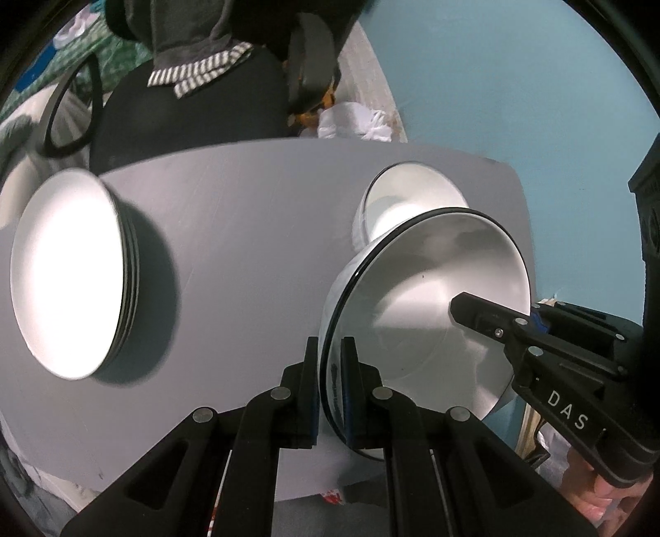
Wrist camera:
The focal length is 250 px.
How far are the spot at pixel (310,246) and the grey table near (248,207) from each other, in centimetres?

Roughly 6.6 cm

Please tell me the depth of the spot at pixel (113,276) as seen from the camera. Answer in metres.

Roughly 0.160 m

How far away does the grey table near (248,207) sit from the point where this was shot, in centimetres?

Roughly 20.8 cm

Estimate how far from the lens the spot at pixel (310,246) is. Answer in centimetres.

Roughly 22.3 cm

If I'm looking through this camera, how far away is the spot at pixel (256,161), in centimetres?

Roughly 20.9 cm

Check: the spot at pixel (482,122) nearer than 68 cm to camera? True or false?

True

